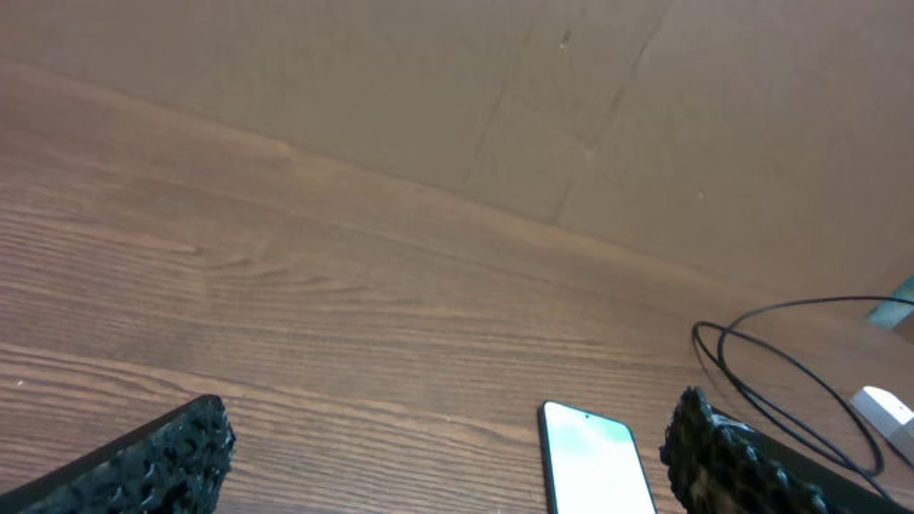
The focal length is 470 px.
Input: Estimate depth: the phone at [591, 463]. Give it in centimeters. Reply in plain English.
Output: The depth is 31.6cm.
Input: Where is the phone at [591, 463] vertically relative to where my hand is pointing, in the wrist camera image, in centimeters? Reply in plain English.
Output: Go 19.3cm down.
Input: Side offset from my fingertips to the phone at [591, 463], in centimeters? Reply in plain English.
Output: Something like 9.2cm to the right.
